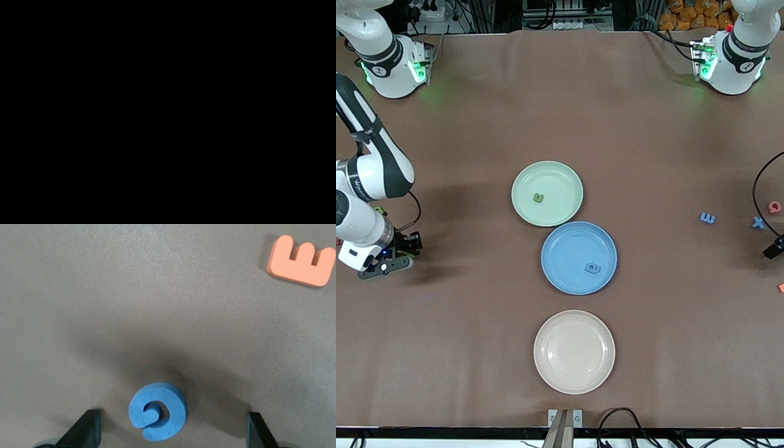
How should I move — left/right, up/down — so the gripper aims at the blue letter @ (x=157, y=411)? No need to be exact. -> left 0.01m, up 0.02m
